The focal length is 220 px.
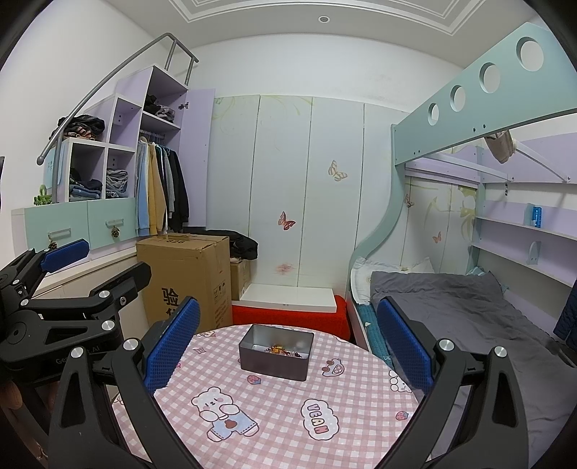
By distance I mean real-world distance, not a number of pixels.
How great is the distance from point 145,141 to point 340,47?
5.440ft

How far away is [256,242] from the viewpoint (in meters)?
1.52

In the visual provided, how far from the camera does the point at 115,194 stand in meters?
0.94

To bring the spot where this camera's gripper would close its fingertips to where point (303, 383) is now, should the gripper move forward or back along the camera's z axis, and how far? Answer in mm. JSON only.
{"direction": "forward", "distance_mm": 245}

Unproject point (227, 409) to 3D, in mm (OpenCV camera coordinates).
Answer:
(-106, 302, 291)

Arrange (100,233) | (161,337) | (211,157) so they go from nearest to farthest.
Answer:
1. (161,337)
2. (100,233)
3. (211,157)

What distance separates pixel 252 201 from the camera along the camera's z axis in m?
1.59

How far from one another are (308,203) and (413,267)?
0.94 meters

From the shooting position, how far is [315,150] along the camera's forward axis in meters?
1.49

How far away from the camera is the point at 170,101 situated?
55.44 inches

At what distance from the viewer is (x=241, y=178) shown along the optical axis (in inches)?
61.66

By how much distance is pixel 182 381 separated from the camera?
1.102ft

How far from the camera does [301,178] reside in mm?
1528

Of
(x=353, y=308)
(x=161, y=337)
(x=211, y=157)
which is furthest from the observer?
(x=211, y=157)

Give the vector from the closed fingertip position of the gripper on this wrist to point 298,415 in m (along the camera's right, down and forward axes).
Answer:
(0.018, 0.271, 0.160)

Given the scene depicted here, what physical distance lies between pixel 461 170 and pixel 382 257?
3.219ft

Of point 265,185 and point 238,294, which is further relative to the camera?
point 265,185

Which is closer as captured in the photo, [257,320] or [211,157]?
[257,320]

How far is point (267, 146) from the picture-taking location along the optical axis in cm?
151.2

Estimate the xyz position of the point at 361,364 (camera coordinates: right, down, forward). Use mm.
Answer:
(166, 291, 426)

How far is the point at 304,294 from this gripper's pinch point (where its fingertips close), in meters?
1.44

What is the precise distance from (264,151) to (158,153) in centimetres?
74.3

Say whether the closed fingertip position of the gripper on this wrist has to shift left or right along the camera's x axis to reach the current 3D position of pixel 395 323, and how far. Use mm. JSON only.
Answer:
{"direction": "right", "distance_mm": 49}

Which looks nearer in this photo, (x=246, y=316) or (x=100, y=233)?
(x=100, y=233)

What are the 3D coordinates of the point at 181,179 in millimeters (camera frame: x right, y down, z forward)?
(-750, -394, 1412)

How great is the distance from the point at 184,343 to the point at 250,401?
0.34 metres

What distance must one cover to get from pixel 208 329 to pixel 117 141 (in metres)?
1.26
